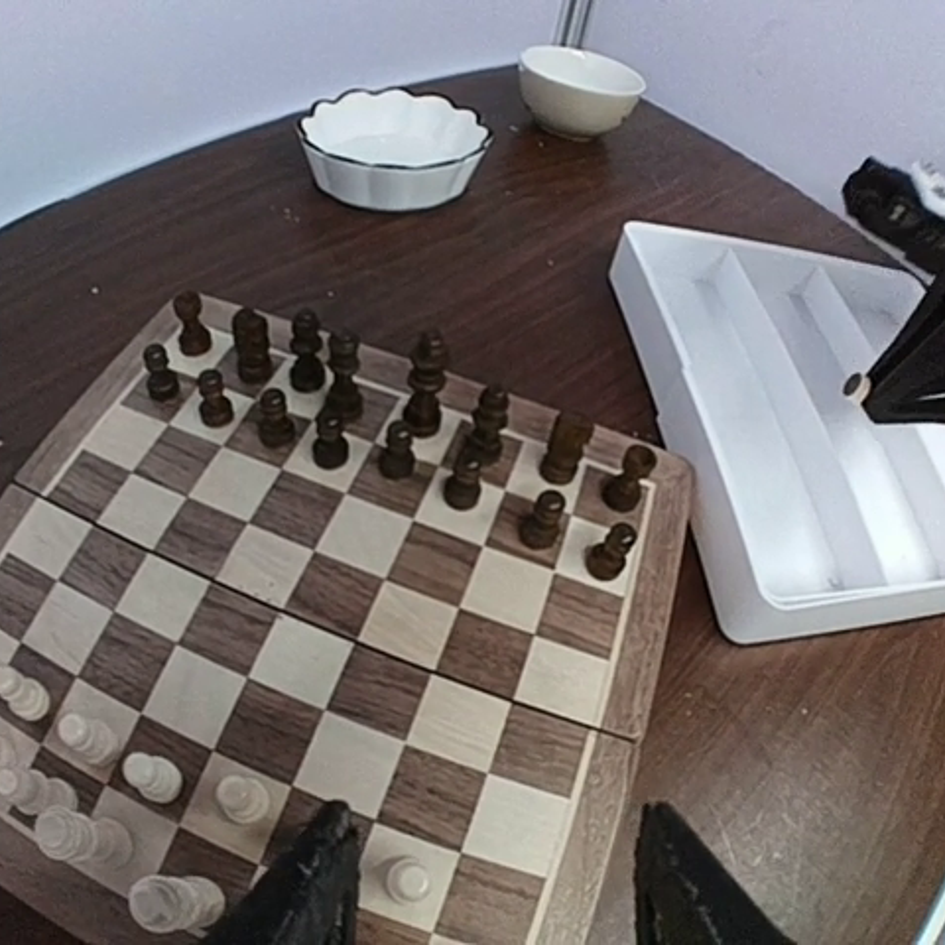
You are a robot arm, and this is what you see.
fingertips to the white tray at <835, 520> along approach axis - 0.223 m
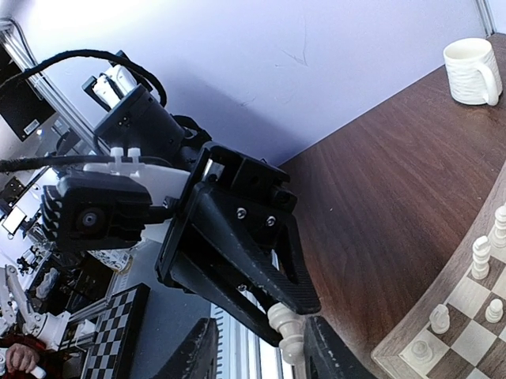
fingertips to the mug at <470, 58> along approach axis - 0.275 m
